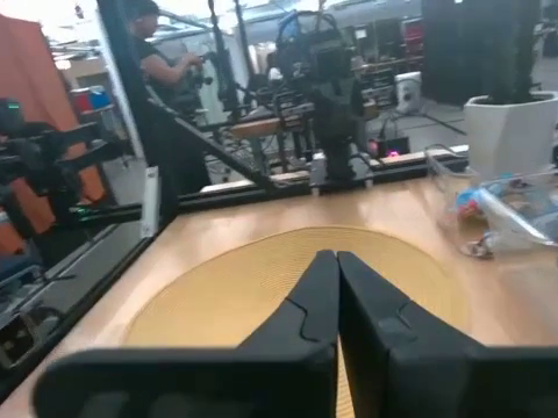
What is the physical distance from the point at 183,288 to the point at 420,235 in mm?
326

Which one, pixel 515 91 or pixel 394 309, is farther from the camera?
pixel 515 91

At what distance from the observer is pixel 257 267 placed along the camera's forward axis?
1.680ft

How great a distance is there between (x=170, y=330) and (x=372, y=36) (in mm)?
5159

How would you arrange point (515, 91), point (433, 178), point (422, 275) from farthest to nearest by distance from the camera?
point (433, 178)
point (515, 91)
point (422, 275)

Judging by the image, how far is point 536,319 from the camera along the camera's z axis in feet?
1.039

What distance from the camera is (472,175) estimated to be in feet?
2.055

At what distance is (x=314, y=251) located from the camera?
0.520 m

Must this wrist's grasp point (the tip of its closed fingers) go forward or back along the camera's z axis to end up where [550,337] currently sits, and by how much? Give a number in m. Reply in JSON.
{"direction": "forward", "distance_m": 0.188}

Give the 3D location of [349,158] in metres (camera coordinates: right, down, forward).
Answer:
(0.139, -0.099, 0.732)

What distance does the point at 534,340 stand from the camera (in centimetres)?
29.6

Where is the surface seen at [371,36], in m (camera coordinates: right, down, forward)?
(1.207, -2.245, 4.802)

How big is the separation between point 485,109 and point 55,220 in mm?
874

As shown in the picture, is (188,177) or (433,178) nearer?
(433,178)

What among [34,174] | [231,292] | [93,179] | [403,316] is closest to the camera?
[403,316]

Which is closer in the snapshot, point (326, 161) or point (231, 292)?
point (231, 292)

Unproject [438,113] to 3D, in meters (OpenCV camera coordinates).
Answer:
(2.172, -1.301, 4.948)

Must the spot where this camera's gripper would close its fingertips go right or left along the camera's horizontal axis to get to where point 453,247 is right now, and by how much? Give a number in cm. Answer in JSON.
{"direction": "right", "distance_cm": 20.1}

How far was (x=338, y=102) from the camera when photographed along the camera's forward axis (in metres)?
0.530

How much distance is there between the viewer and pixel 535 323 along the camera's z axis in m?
0.314

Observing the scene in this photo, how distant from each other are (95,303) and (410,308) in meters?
0.548

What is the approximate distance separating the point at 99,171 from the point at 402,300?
3910 millimetres

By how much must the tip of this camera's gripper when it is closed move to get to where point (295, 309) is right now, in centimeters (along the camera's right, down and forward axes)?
(-1.5, 0.0, -3.9)

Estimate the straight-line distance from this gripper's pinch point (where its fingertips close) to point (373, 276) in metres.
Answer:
0.025

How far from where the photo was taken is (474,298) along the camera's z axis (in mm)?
360

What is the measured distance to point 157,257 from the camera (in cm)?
62.6

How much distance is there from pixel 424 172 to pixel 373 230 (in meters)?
0.261
